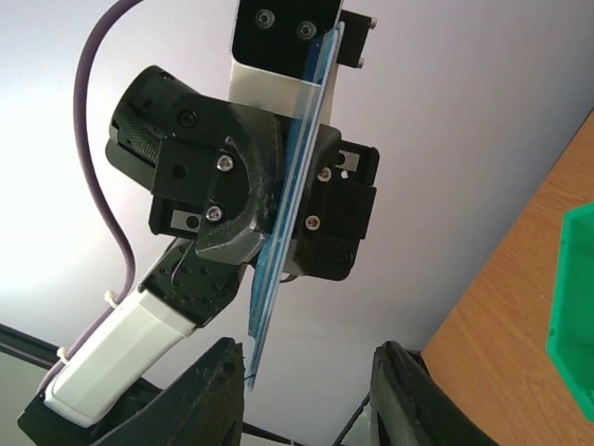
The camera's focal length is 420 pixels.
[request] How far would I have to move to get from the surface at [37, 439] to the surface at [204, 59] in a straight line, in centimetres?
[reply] Roughly 48.9 centimetres.
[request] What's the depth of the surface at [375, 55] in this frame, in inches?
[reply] Depth: 23.4 inches.
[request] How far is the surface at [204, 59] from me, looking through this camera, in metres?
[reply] I'd say 0.593 metres.
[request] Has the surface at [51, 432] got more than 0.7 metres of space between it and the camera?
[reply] no
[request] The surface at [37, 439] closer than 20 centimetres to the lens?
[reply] no
